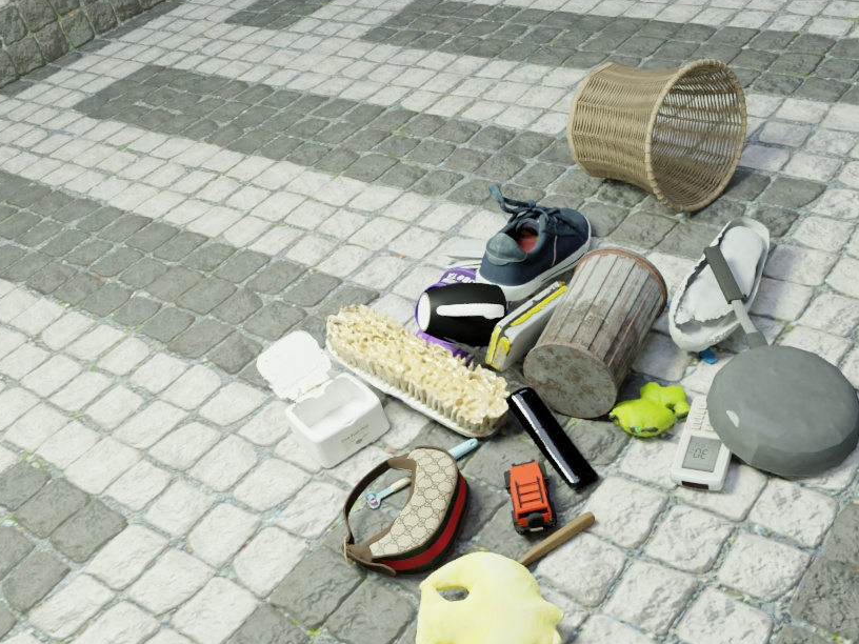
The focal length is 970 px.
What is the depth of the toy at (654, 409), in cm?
117.8
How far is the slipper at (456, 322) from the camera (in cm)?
134.9
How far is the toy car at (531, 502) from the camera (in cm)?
110.1
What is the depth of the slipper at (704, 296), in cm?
130.0
